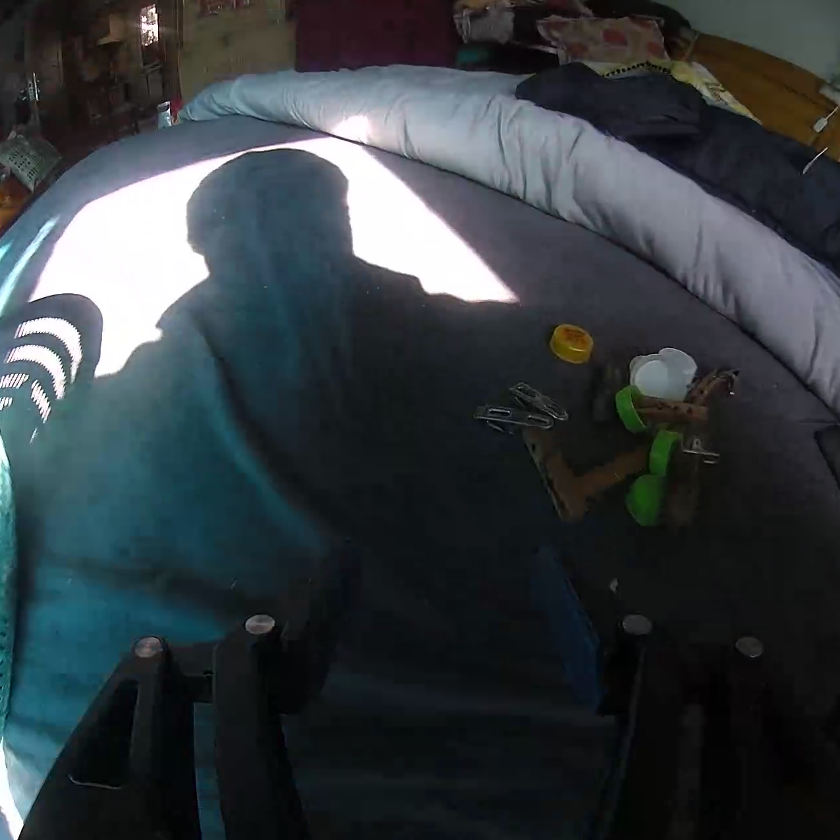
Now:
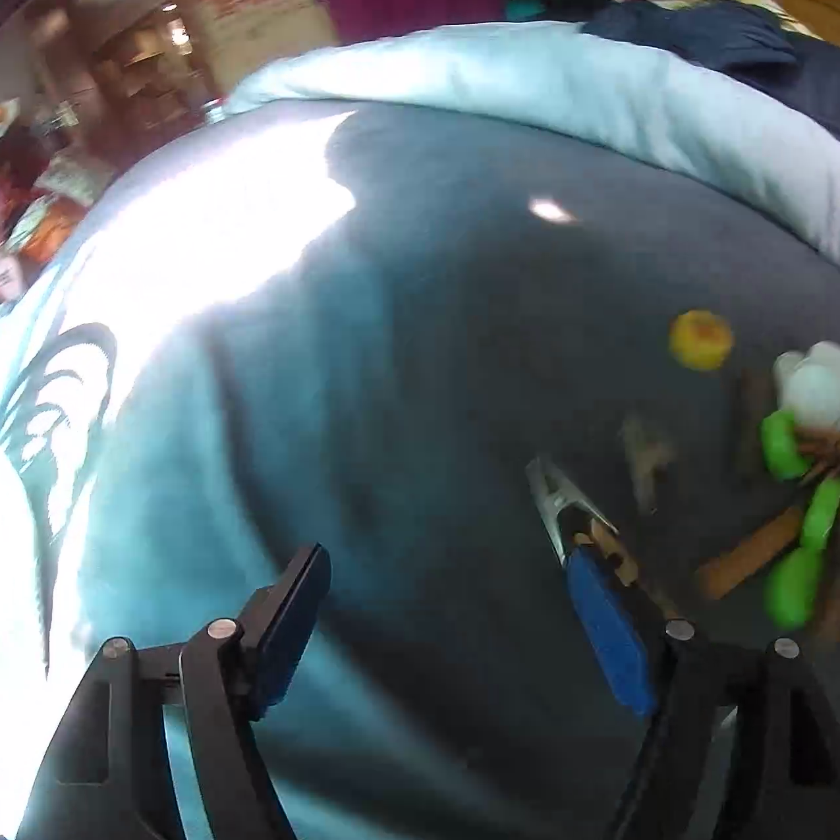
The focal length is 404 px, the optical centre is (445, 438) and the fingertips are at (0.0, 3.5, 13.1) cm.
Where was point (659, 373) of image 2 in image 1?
[541, 362]
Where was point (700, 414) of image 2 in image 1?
[568, 388]
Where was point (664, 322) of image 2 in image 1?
[545, 330]
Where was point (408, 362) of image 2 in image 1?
[364, 344]
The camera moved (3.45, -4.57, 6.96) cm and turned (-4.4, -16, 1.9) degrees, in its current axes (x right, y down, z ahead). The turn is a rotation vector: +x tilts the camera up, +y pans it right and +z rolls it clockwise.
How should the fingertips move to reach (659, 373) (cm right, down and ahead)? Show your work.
Match in image 1: (541, 362)
Lens distortion: large, but it mostly cancels out here
With the camera's turn undone = (541, 362) rotated by (4.4, 16, -1.9) degrees = (672, 313)
Disparity in y = 313 - 373 = -60 px
Pixels from centre = 313 - 438 = -125 px
Depth = (focal length * move down - pixels from centre * move ahead) / disparity = (404 * (-4.57) - (-125) * 6.96) / (-60) = (-1846.28 - (-870)) / (-60) = -976.28 / (-60) = 16.3 cm
Right of the camera ≈ 9.7 cm
Down from the camera ≈ -3.0 cm
Offset = (right, down, depth) - fingertips = (9.7, -3.0, 16.3) - (0.0, 3.5, 13.1) = (9.7, -6.5, 3.2) cm
Between the fingers? no
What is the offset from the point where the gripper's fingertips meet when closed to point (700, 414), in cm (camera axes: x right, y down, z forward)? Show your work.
Match in image 1: (568, 388)
Lens distortion: large, but it mostly cancels out here
With the camera's turn undone = (568, 388) rotated by (4.4, 16, -1.9) degrees = (707, 340)
Disparity in y = 340 - 414 = -74 px
Pixels from centre = 340 - 438 = -98 px
Depth = (focal length * move down - pixels from centre * move ahead) / disparity = (404 * (-4.57) - (-98) * 6.96) / (-74) = (-1846.28 - (-682.08)) / (-74) = -1164.2 / (-74) = 15.7 cm
Right of the camera ≈ 11.6 cm
Down from the camera ≈ -1.1 cm
Offset = (right, down, depth) - fingertips = (11.6, -1.1, 15.7) - (0.0, 3.5, 13.1) = (11.6, -4.6, 2.6) cm
Between the fingers? no
